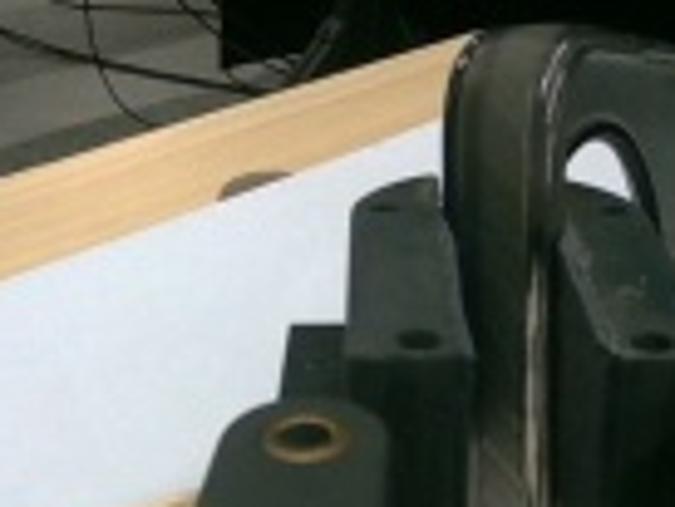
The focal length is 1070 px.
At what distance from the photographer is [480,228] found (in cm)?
10.6

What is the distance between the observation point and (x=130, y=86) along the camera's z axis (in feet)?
6.590

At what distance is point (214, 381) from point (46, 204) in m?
0.163

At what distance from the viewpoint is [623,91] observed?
11.4 cm

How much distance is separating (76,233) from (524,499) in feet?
1.292

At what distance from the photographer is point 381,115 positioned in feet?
1.894

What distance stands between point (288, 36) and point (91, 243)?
122.6cm

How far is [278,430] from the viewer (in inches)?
2.91

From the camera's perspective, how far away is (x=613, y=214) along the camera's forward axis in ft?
0.342

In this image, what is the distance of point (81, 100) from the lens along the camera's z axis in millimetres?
1952

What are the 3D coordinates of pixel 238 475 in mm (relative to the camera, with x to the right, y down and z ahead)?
(-6, 14, 68)

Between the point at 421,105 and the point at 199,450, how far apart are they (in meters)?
0.301

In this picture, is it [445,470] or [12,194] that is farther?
[12,194]

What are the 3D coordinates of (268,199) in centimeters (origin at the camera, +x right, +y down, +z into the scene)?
(-2.8, -2.4, 45.9)

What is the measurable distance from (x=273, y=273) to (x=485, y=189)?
31.4cm

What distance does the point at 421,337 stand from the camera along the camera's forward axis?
3.27 inches

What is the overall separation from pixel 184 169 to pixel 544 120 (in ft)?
1.393

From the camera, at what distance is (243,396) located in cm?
36.0

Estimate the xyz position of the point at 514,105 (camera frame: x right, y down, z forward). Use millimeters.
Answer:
(18, -15, 105)
